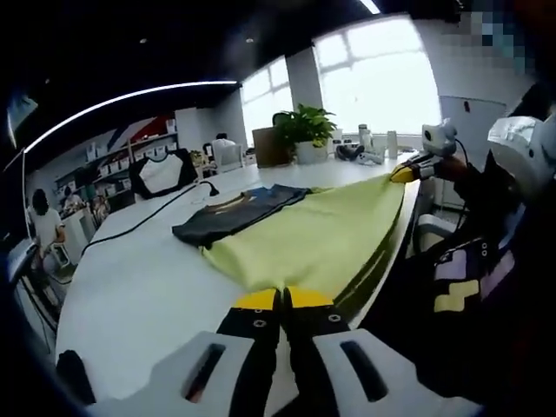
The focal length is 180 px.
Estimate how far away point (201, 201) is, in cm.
58.8
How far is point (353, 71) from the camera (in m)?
1.949
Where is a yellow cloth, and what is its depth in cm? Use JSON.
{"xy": [314, 245], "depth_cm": 24.2}
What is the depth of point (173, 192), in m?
0.886
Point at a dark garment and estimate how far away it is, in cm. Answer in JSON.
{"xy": [213, 223], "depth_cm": 35.1}
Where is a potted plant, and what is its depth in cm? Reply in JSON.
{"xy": [306, 129], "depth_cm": 99.1}
